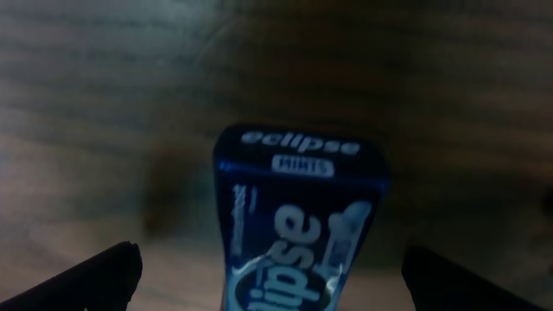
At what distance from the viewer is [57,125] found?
0.268 ft

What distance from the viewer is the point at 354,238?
73 mm

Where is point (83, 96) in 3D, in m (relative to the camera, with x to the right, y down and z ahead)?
(-0.052, -0.017, 0.077)

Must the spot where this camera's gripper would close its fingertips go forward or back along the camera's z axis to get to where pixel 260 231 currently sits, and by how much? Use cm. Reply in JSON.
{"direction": "back", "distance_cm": 2.6}

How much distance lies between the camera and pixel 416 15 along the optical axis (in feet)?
0.205

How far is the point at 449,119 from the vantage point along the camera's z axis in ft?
0.241

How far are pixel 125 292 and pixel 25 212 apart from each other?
49mm

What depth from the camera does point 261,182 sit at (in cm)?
6.8

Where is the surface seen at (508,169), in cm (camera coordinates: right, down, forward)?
(6.6, 0.3, 7.9)

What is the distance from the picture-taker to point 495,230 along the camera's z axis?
9.0 cm

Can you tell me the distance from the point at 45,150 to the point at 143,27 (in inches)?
2.07

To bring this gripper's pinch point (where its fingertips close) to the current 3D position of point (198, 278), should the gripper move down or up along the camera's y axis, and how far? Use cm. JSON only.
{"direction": "down", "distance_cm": 1.7}

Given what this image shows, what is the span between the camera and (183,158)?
0.084m

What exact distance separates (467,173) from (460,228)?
2.1 centimetres

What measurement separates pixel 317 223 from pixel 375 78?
0.127 feet

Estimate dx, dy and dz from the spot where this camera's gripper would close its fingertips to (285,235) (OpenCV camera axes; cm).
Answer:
(0.2, -1.1, -2.6)

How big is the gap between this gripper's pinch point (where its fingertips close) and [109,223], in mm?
60

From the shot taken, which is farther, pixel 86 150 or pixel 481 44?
pixel 86 150

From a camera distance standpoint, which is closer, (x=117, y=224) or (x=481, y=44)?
(x=481, y=44)

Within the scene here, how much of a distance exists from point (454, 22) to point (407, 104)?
2.0 centimetres

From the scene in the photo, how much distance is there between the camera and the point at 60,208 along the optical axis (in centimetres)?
9.8

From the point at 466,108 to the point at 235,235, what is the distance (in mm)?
68

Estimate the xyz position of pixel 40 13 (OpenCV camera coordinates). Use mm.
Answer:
(-56, -35, 67)

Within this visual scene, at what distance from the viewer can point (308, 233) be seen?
7.2 centimetres

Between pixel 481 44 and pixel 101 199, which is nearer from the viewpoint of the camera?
pixel 481 44
